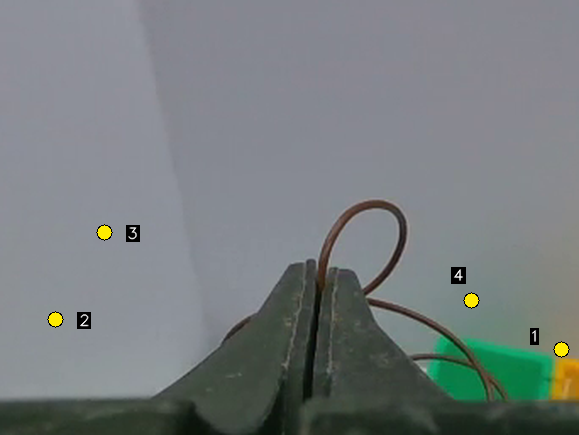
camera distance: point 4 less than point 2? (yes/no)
No.
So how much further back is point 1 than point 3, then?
12.4 centimeters.
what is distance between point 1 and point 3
49.2 centimeters.
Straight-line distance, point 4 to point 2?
41.6 centimeters.
